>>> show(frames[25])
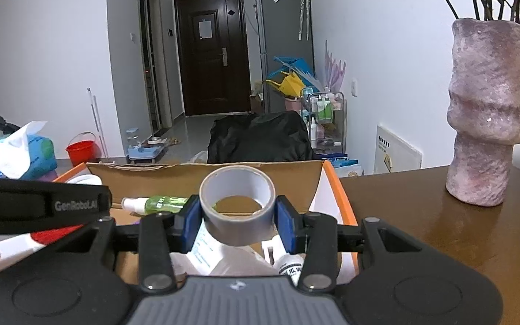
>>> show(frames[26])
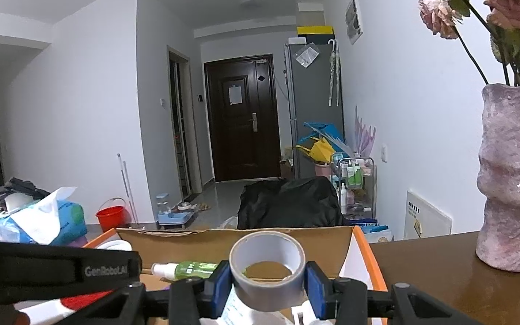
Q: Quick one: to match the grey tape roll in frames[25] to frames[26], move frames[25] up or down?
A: down
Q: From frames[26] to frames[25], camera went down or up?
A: down
